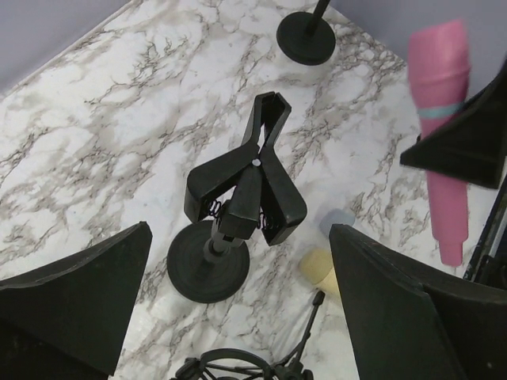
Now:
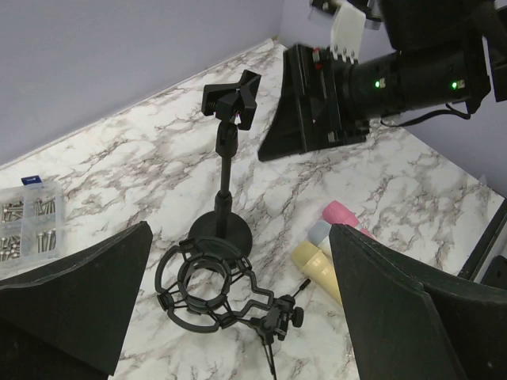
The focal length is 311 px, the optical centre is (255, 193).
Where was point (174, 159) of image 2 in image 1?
[125, 150]
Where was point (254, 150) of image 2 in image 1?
[231, 122]
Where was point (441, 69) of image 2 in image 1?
moved
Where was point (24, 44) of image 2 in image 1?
out of view
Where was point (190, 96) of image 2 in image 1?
[126, 42]
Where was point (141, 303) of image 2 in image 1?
[125, 366]
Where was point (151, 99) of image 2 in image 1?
[68, 54]
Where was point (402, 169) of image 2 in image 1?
[411, 123]
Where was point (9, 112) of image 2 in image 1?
out of view
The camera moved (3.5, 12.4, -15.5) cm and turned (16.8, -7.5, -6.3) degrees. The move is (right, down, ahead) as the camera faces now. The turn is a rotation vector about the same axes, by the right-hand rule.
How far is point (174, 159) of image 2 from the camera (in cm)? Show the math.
Match in image 1: (125, 150)
Lens distortion: small
With the camera's turn undone = (125, 150) rotated by (-16.8, 7.5, 6.3) degrees = (171, 230)
Disparity in y = 230 - 159 = 71 px
Pixels from centre = 230 - 193 = 37 px
Depth = (focal length · move down - pixels from centre · move ahead) / disparity = (311 · 12.4 - 37 · (-15.5)) / 71 = (3856.4 - (-573.5)) / 71 = 4429.9 / 71 = 62.4 cm
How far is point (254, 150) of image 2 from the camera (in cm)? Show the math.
Match in image 1: (231, 122)
Lens distortion: small
With the camera's turn undone = (231, 122) rotated by (-16.8, 7.5, 6.3) degrees = (275, 214)
Disparity in y = 214 - 150 = 64 px
Pixels from centre = 214 - 193 = 21 px
Depth = (focal length · move down - pixels from centre · move ahead) / disparity = (311 · 12.4 - 21 · (-15.5)) / 64 = (3856.4 - (-325.5)) / 64 = 4181.9 / 64 = 65.3 cm
